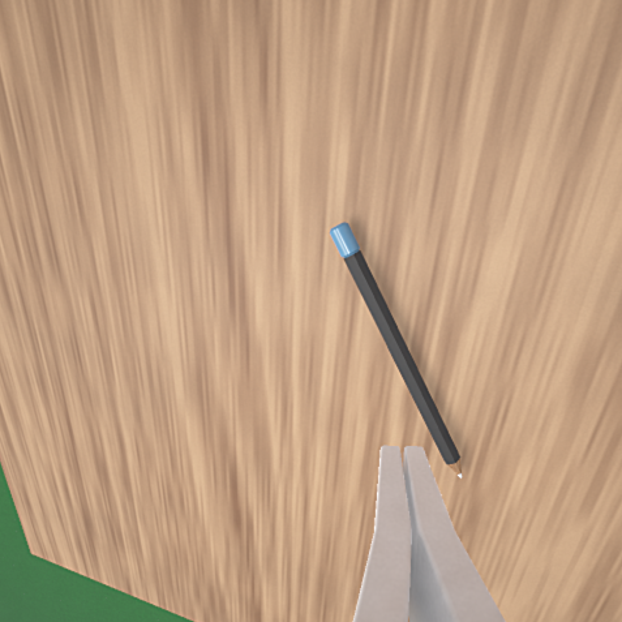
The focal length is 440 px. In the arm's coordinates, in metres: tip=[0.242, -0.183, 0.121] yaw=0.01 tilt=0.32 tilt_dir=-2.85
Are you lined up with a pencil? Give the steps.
Pencil: at (395, 343)
Where the gripper would land: (451, 334)
Offset right in the picture ≈ -0.021 m
Offset up in the picture ≈ -0.004 m
Picture right, in the arm's axes = (cos(yaw), sin(yaw)) = (cos(0.01), sin(0.01)) = (1.000, 0.010)
Picture up, in the arm's axes = (-sin(yaw), cos(yaw)) = (-0.010, 1.000)
Move = offset right × picture right + offset up × picture up = -0.021 × (1.000, 0.010) + (-0.004) × (-0.010, 1.000) = (-0.021, -0.004) m
Goal = tip + move = (0.242, -0.183) + (-0.021, -0.004) = (0.221, -0.187) m
Length of the move = √((-0.021)² + (-0.004)²) = 0.021 m
Lined up (within 0.02 m)? 0.021 ≥ 0.02, so no
